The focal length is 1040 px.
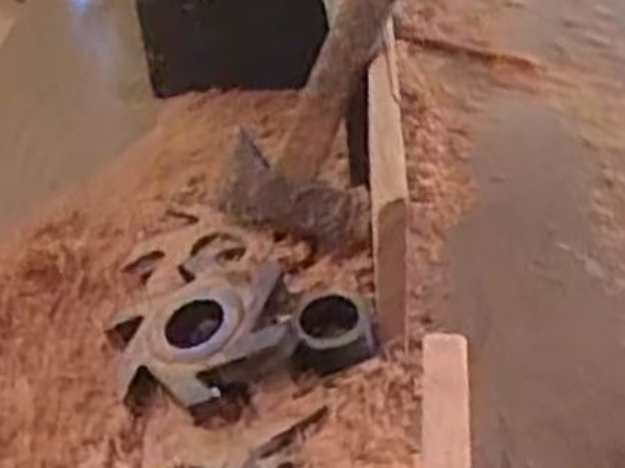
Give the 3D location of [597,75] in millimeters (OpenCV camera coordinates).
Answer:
(239, -133, 858)

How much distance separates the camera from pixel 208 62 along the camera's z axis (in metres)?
0.88

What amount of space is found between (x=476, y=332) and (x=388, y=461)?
0.365 feet

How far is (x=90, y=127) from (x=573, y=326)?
0.51 meters

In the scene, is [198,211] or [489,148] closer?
[198,211]

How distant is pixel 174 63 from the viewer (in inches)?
34.09

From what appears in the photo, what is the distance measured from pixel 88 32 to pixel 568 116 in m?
0.44

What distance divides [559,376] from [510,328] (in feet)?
0.15

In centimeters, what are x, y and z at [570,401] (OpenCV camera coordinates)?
(14.7, 9.6, 59.3)

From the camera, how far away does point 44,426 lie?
23.33 inches

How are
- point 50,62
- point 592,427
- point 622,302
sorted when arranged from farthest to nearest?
point 50,62 > point 622,302 > point 592,427

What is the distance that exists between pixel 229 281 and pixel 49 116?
39.7cm

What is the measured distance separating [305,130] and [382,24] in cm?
8.3

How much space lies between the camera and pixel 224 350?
22.96 inches

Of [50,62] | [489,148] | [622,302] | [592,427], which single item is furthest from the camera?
[50,62]

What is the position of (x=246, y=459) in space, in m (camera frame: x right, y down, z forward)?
(-0.034, 0.119, 0.559)

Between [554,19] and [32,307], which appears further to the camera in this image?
[554,19]

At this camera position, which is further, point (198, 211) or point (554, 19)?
point (554, 19)

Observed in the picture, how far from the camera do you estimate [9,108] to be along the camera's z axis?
0.95 meters

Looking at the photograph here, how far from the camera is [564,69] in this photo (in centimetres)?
86.3

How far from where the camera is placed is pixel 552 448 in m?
0.57

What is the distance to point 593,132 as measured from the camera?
805 millimetres

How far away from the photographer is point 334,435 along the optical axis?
567mm
